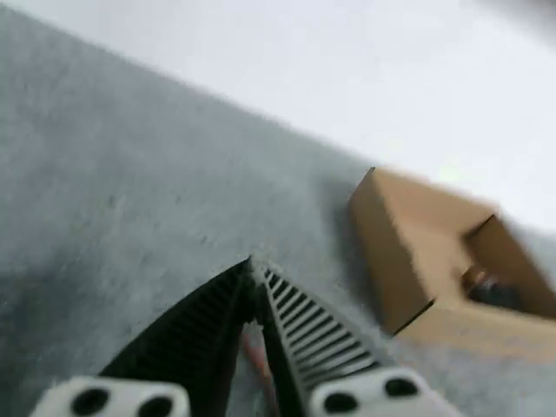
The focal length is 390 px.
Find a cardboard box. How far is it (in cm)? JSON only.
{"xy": [423, 234], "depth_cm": 39.4}
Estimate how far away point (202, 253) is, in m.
0.259
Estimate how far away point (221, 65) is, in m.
0.416
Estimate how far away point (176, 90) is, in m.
0.404
